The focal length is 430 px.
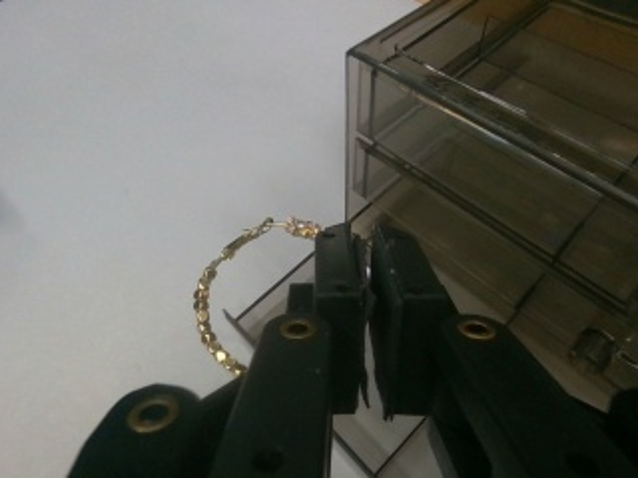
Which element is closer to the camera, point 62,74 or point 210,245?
point 210,245

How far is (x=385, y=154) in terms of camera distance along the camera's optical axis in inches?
6.08

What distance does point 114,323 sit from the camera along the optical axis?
0.658 ft

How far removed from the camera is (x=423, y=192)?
0.152 metres

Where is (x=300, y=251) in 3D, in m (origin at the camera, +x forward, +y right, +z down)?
(0.217, -0.009, 0.006)

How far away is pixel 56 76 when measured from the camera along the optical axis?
1.024 feet

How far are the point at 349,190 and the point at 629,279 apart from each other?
0.106 meters

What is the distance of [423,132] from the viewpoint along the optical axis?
0.133 meters

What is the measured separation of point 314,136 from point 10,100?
217mm

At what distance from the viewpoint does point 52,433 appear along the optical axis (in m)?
0.175

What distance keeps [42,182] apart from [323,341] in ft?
0.827

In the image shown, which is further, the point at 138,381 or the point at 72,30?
the point at 72,30

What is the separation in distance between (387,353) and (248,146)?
0.670 ft

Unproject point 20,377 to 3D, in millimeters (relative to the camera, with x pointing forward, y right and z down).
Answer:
(189, -131, 61)

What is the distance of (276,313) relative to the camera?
19.7 centimetres

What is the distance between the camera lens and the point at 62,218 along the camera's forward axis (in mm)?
237

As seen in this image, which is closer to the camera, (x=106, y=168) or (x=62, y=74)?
(x=106, y=168)
